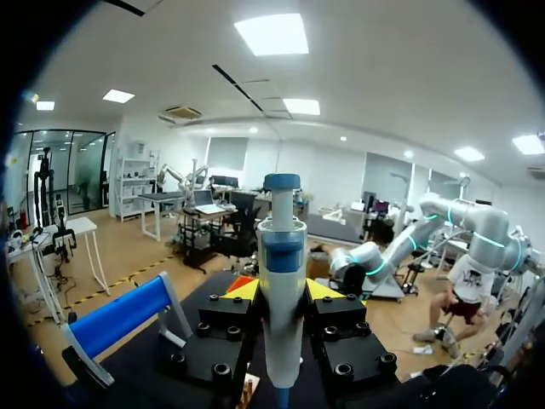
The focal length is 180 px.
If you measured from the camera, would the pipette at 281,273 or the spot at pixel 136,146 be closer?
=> The pipette at 281,273
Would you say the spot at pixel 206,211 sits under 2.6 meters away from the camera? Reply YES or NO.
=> YES
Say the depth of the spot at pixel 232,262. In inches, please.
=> About 98.7 inches
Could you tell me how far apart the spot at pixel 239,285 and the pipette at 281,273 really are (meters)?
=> About 0.665 meters
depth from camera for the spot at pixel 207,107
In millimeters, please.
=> About 3060 millimeters
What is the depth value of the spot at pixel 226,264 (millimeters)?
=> About 2403 millimeters
